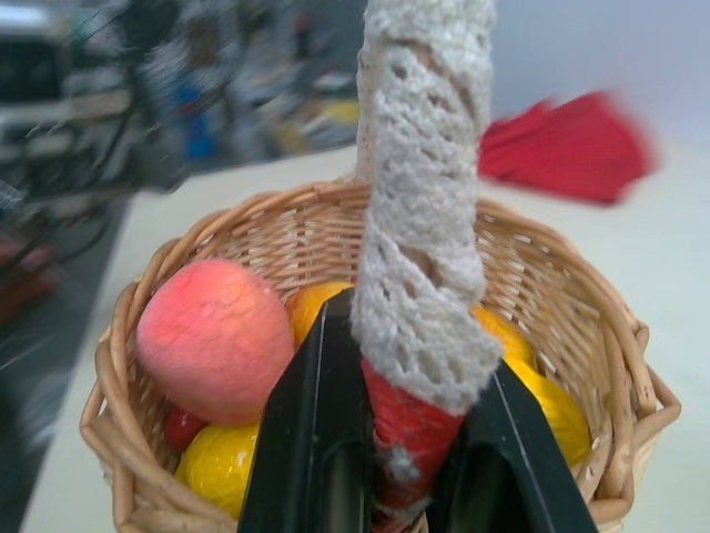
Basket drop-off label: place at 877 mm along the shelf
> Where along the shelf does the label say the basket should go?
At 877 mm
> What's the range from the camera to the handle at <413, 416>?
2.3 inches
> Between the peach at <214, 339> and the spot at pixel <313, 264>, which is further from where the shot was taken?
the spot at pixel <313, 264>
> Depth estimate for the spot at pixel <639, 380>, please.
5.8 inches
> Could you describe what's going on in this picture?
A wicker basket holding a pink peach-like fruit and some shiny yellow items sits on a pale tabletop, with black gripper fingers reaching toward its lace-wrapped handle. A red cloth lies on the table behind it. The background on the left is a blurry, cluttered room.
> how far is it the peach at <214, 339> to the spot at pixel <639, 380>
5.8 inches
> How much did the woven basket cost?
The photo doesn't show the basket's price, so I can't tell.
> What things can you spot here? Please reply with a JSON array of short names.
["wicker basket", "lace-wrapped handle", "pink peach-like fruit", "shiny yellow items", "red cloth", "black gripper fingers", "pale tabletop"]
